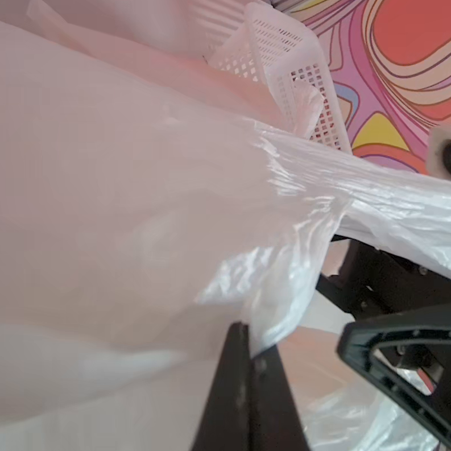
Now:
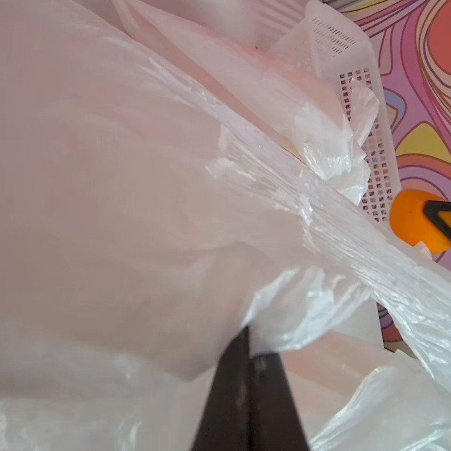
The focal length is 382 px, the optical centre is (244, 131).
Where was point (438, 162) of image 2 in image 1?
[393, 149]
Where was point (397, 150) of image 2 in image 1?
[354, 142]
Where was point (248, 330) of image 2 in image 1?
on the gripper
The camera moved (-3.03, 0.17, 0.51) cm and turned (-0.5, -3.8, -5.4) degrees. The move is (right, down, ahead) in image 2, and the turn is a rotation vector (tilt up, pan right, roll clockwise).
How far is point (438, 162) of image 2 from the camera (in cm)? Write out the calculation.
In image 1: (393, 149)
Lens distortion: small
With the camera's turn undone = (393, 149) rotated by (0.5, 3.8, 5.4) degrees = (421, 162)
Shift in x = 421 - 438 = -17 px
Pixels from centre = 421 - 244 = 177 px
Depth = (focal length * move right - pixels from centre * move ahead) / shift = (382 * (-3.03) - 177 * 0.51) / (-17) = (-1157.46 - 90.27) / (-17) = -1247.73 / (-17) = 73.4 cm
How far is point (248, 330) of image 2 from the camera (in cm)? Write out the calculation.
In image 1: it moves with the camera, so can't triangulate
Depth: about 8.9 cm
